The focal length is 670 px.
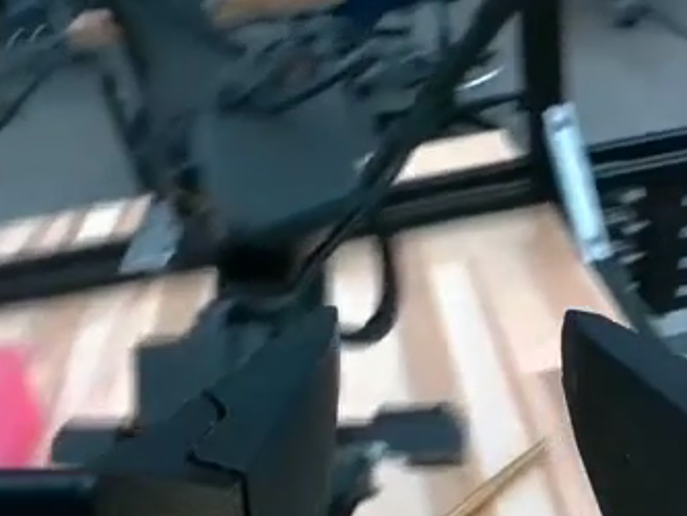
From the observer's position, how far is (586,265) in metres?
0.584

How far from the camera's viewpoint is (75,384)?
58.9 centimetres

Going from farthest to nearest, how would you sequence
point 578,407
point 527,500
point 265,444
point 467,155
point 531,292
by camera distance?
1. point 467,155
2. point 531,292
3. point 527,500
4. point 578,407
5. point 265,444

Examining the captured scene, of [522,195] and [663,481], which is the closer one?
[663,481]

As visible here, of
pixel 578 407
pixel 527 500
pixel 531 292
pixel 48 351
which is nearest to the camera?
pixel 578 407

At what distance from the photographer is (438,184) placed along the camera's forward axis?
717 millimetres

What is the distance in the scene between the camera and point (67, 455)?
0.991ft

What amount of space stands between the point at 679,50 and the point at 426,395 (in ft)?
9.862

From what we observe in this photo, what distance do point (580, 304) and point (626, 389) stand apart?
0.493 metres

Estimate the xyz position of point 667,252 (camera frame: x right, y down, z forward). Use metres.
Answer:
(0.352, -0.006, 0.702)

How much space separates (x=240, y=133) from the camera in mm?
261

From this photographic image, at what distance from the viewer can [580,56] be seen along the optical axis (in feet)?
9.962

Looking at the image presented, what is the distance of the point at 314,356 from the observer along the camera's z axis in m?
0.087

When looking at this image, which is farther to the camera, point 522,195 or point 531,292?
point 522,195

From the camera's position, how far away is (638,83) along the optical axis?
269.3 cm

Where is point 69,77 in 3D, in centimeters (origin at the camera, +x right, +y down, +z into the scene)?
(-166.7, -110.8, 413.2)

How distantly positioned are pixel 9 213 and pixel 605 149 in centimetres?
259.7

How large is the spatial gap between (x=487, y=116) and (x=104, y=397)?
2032mm

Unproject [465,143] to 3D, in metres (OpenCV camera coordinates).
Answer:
(0.148, -0.139, 0.794)

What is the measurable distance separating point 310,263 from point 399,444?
8.9 cm

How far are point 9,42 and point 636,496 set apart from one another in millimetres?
4548

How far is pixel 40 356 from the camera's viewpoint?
631 millimetres
